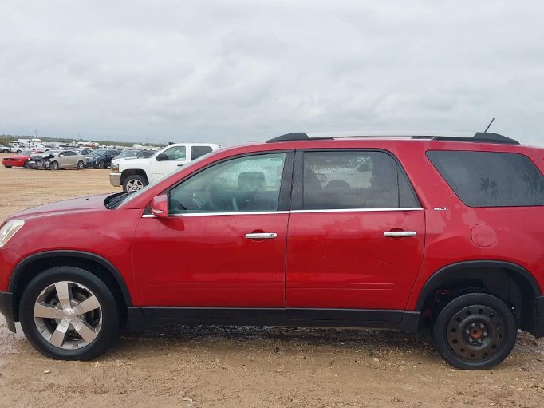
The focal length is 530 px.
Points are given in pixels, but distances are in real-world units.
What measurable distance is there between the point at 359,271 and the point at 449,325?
2.75ft

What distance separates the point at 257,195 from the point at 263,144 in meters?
0.44

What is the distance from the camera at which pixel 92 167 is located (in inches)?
1654

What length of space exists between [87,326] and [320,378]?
1.86 m

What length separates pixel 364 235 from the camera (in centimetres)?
385

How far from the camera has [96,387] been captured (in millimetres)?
3804

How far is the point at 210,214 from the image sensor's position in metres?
4.06

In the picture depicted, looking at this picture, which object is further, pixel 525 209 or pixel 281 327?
pixel 281 327

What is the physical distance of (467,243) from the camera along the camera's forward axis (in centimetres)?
381

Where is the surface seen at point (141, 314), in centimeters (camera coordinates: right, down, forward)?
(-102, 86, 416)

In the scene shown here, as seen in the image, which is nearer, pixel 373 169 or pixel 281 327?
pixel 373 169

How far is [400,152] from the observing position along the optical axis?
4041 mm

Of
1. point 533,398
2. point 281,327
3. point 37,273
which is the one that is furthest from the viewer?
point 281,327

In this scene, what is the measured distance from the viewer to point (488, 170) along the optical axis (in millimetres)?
3999

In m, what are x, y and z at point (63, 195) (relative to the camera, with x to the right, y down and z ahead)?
(-6.95, -0.29, 17.96)

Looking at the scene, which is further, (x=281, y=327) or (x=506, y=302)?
(x=281, y=327)

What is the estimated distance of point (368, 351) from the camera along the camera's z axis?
4.44m

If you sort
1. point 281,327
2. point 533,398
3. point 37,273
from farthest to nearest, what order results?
1. point 281,327
2. point 37,273
3. point 533,398

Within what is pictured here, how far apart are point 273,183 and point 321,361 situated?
1487 mm

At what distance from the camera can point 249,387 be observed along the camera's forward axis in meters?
3.78

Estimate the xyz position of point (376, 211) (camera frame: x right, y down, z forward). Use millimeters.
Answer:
(782, 60, 3901)

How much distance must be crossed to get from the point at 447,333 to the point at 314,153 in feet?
5.67

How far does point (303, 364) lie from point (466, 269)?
1465mm
